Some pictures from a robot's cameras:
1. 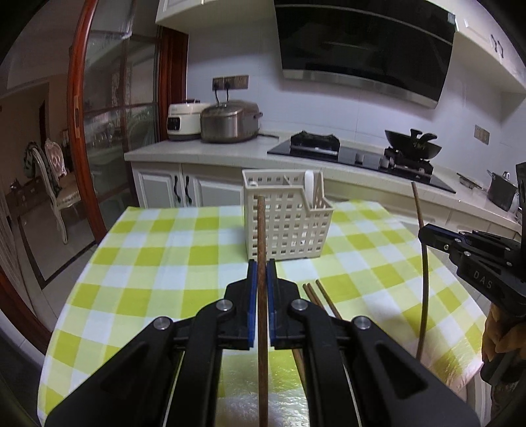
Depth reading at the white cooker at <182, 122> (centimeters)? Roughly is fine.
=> About 97 cm.
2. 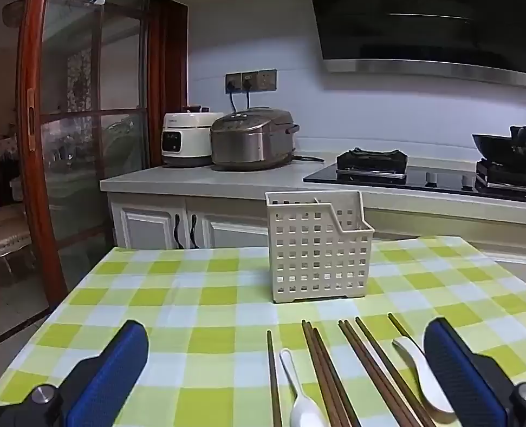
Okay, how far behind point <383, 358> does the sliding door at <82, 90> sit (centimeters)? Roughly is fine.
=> About 85 cm.
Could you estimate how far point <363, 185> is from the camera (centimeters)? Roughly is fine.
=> About 83 cm.
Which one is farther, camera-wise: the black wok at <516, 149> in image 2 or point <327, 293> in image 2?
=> The black wok at <516, 149> in image 2.
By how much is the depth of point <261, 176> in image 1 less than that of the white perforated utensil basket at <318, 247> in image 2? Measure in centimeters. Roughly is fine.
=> 9 cm.
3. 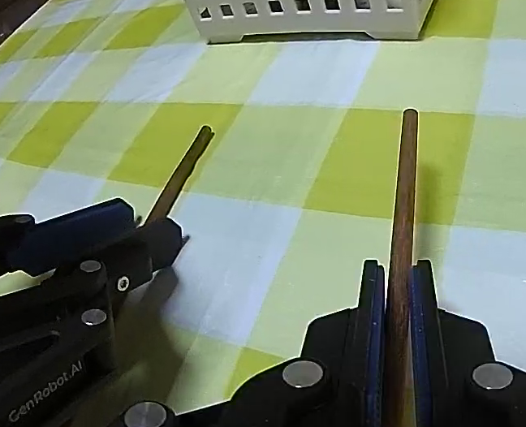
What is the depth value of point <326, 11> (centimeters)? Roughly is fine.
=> About 24 cm.
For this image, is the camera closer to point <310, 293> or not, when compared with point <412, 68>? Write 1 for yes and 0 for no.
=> 1
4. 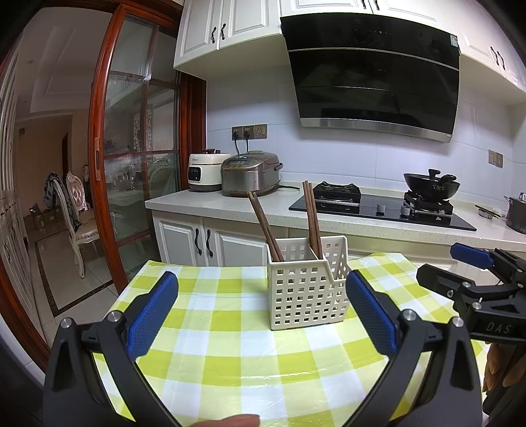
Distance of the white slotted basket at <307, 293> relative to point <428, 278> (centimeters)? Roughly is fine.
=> About 21 cm.
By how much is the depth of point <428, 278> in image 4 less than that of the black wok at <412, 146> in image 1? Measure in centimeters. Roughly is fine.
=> 53 cm.
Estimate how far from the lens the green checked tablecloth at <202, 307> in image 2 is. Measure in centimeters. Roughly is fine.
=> About 47 cm.
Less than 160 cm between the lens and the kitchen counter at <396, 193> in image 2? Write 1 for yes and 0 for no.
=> 1
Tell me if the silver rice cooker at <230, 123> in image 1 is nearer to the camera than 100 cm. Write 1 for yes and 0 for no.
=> 1
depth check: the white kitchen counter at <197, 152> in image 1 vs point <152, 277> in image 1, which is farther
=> The white kitchen counter at <197, 152> in image 1.
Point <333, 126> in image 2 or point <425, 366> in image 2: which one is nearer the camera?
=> Point <425, 366> in image 2.
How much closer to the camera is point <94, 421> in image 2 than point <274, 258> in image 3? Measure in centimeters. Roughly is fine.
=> 11 cm.
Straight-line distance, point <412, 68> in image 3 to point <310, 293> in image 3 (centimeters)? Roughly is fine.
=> About 12 cm.
